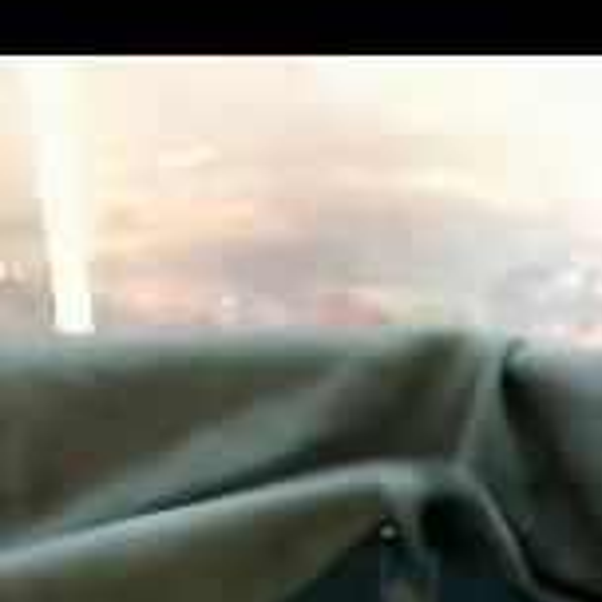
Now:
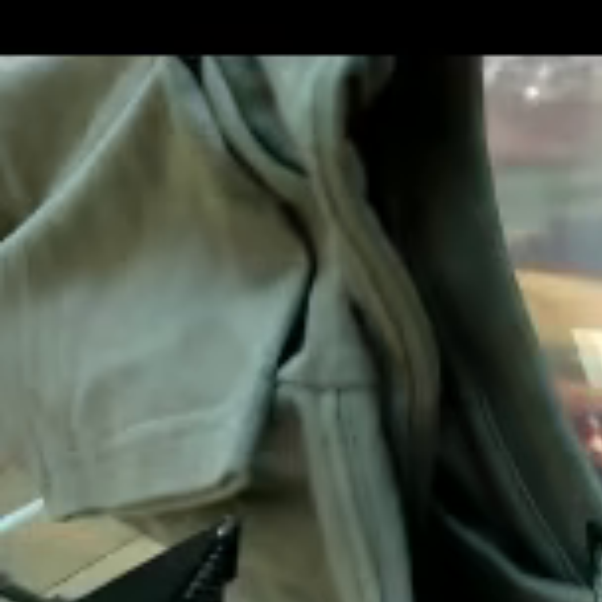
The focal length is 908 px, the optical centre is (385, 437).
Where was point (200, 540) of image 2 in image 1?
on the gripper
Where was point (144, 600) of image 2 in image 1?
on the gripper
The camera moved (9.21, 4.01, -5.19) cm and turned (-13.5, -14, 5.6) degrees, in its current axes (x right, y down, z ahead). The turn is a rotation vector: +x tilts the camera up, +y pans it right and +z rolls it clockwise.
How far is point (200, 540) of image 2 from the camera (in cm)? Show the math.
Match in image 1: it moves with the camera, so can't triangulate
Depth ≈ 15.6 cm
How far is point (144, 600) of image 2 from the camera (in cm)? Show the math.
Match in image 1: it moves with the camera, so can't triangulate
Depth ≈ 13.1 cm
